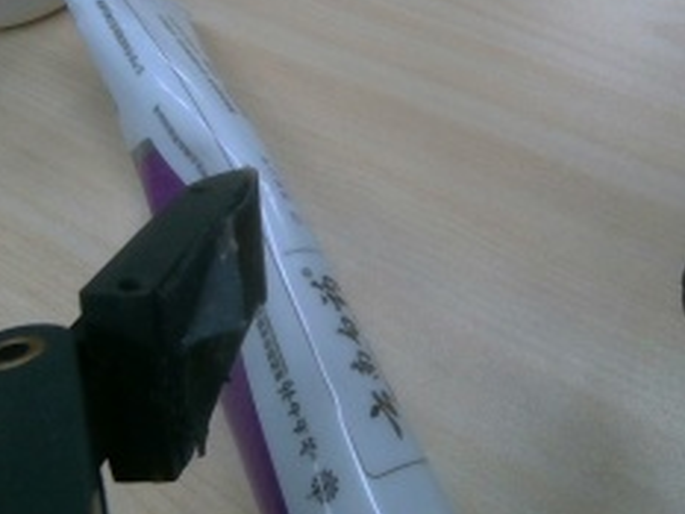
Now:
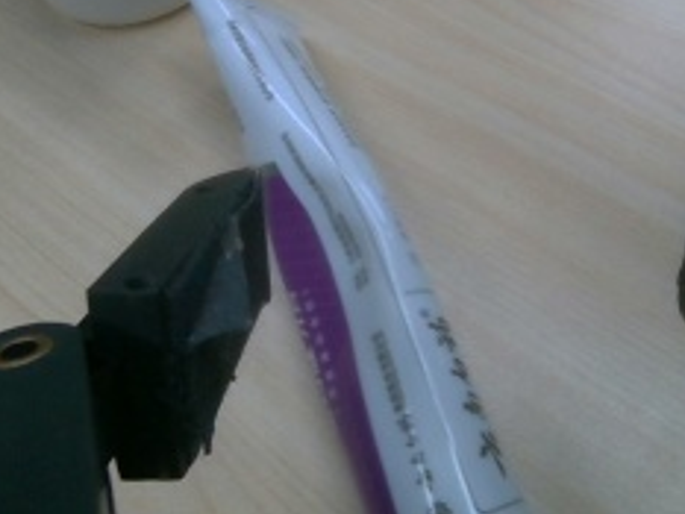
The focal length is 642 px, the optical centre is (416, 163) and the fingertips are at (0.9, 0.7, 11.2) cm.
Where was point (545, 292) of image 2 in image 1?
[455, 248]
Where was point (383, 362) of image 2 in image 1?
[263, 329]
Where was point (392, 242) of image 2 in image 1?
[273, 206]
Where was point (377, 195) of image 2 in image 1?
[256, 158]
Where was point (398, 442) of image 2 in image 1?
[279, 411]
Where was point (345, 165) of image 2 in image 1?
[222, 134]
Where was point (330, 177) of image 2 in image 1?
[207, 147]
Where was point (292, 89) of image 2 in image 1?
[165, 62]
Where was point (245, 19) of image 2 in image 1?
out of view
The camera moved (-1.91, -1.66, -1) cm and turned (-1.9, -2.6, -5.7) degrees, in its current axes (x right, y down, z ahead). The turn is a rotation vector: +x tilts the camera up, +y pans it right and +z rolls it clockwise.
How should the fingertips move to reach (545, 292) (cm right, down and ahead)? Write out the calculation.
In image 1: (455, 248)
Lens distortion: small
Without the rotation = (455, 248) rotated by (1.9, 2.6, 5.7) degrees = (476, 232)
Shift in x = 476 − 545 = -69 px
Pixels from centre = 476 − 416 = 60 px
Depth = (focal length × move right − pixels from centre × move ahead) / shift = (642 × (-1.91) − 60 × (-1)) / (-69) = (-1226.22 − (-60)) / (-69) = -1166.22 / (-69) = 16.9 cm
Right of the camera = (x − centre x) × depth / focal length = (545 − 416) × 16.9 / 642 = 3.4 cm
Down from the camera = (y − centre y) × depth / focal length = (292 − 163) × 16.9 / 642 = 3.4 cm
Offset = (right, down, depth) − fingertips = (3.4, 3.4, 16.9) − (0.9, 0.7, 11.2) = (2.5, 2.7, 5.7) cm
Between the fingers? no
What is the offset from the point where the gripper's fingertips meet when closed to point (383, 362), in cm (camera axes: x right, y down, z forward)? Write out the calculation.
In image 1: (263, 329)
Lens distortion: small
Without the rotation = (263, 329) rotated by (1.9, 2.6, 5.7) degrees = (280, 291)
Shift in x = 280 − 383 = -103 px
Pixels from centre = 280 − 416 = -136 px
Depth = (focal length × move right − pixels from centre × move ahead) / shift = (642 × (-1.91) − (-136) × (-1)) / (-103) = (-1226.22 − 136) / (-103) = -1362.22 / (-103) = 13.2 cm
Right of the camera = (x − centre x) × depth / focal length = (383 − 416) × 13.2 / 642 = -0.7 cm
Down from the camera = (y − centre y) × depth / focal length = (362 − 163) × 13.2 / 642 = 4.1 cm
Offset = (right, down, depth) − fingertips = (-0.7, 4.1, 13.2) − (0.9, 0.7, 11.2) = (-1.6, 3.4, 2.0) cm
Between the fingers? no
